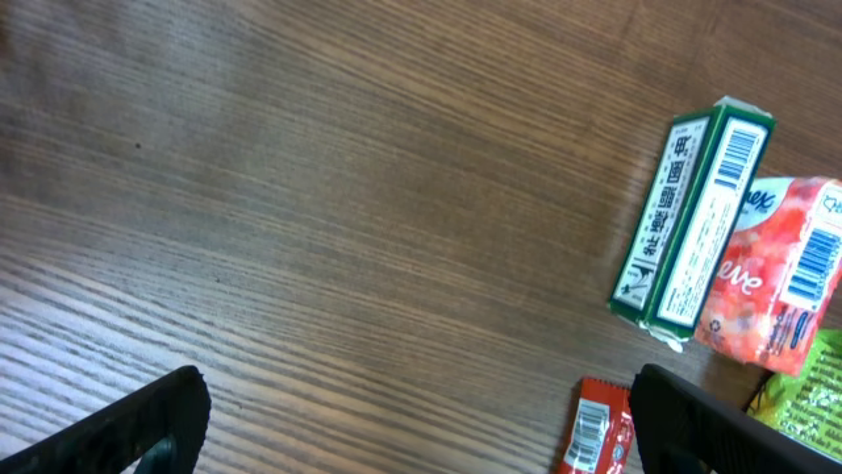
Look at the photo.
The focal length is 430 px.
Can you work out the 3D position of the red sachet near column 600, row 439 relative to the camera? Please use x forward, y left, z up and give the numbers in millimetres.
(204, -86, -96)
